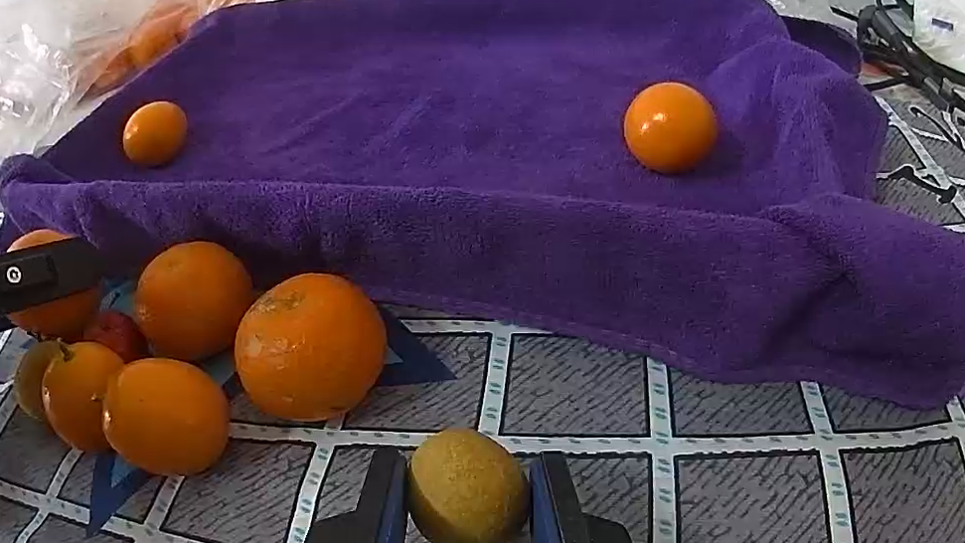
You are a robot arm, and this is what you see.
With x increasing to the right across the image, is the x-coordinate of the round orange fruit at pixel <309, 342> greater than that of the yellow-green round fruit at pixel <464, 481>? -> no
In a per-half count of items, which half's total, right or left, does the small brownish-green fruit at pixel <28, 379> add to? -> left
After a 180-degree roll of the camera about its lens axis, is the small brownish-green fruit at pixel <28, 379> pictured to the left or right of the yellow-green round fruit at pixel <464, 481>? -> right
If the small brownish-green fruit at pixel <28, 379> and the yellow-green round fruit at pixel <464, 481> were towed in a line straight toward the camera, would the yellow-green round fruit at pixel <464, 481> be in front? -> yes
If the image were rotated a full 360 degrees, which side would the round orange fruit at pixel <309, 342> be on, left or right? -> left
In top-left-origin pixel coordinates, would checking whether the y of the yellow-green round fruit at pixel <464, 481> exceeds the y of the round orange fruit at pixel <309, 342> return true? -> yes
